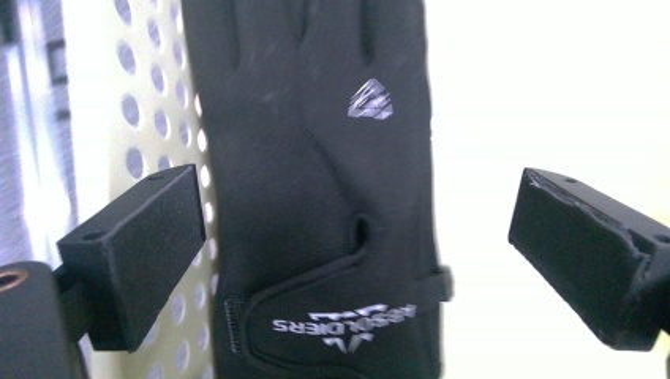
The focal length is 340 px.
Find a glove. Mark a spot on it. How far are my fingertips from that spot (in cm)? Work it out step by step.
Where the fingertips would meet: pixel (365, 195), depth ≈ 11.2 cm
Glove: pixel (308, 67), depth ≈ 12.5 cm
Ahead = object depth − fingertip depth = 12.5 − 11.2 = 1.3 cm
Right of the fingertips ≈ -1.9 cm
Down from the fingertips ≈ -4.7 cm
Total distance = √(ahead² + right² + down²) = √(1.3² + (-1.9)² + (-4.7)²) = 5.2 cm
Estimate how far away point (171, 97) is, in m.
0.12
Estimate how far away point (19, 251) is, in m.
0.15
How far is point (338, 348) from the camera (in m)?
0.12
